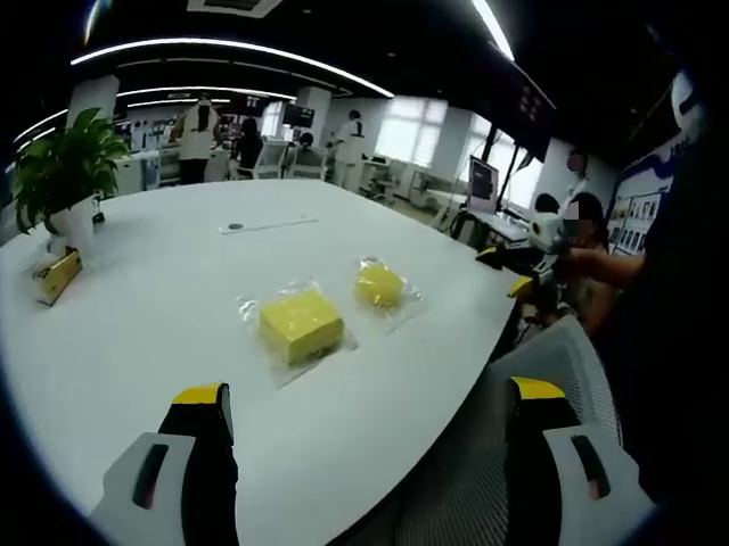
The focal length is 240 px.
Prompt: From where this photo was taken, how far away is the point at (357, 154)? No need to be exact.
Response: about 3.45 metres

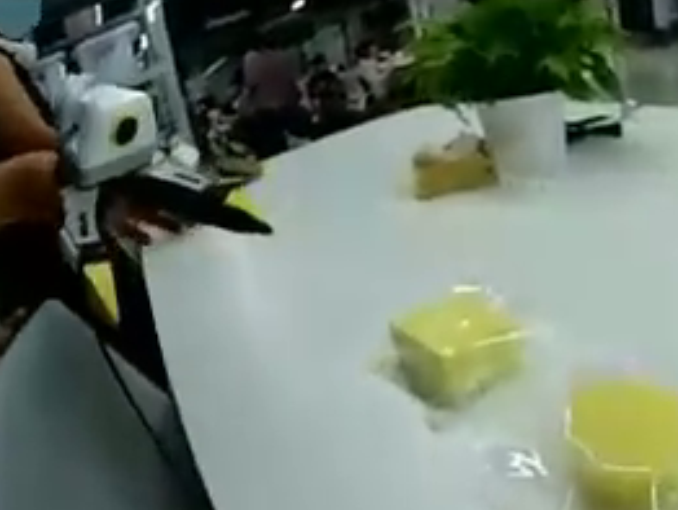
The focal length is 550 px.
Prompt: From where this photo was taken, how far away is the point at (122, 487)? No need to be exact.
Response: about 0.38 metres

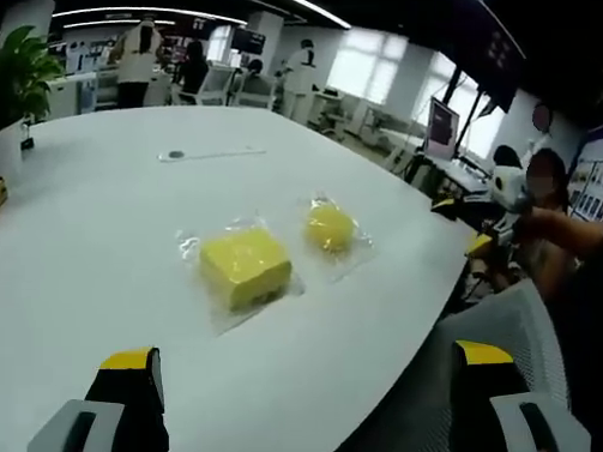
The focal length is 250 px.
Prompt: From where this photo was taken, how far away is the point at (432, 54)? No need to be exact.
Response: about 3.54 metres

